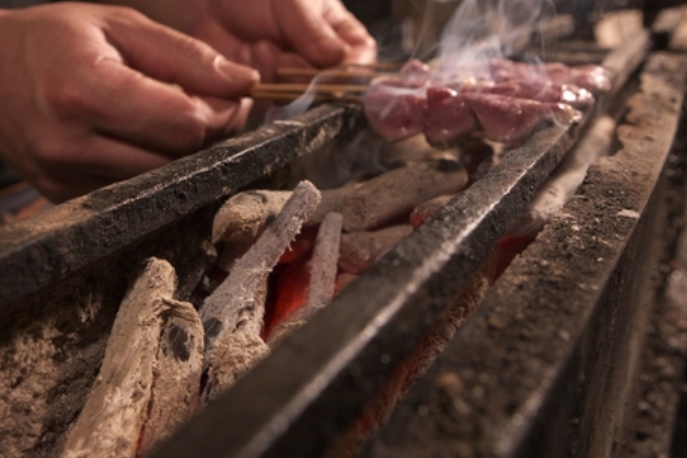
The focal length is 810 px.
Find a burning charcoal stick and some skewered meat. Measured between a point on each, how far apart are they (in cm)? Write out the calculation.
Burning charcoal stick: pixel (256, 265), depth: about 30.0 cm
Skewered meat: pixel (482, 100), depth: about 35.6 cm
Gap across the image: about 12.2 cm
Depth gap = 35.6 - 30.0 = 5.6 cm
Distance = sqrt(gap across the image^2 + depth gap^2) = sqrt(12.2^2 + 5.6^2) = 13.4 cm
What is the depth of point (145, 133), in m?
0.344
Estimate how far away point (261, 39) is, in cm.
52.2
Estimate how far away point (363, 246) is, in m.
0.334
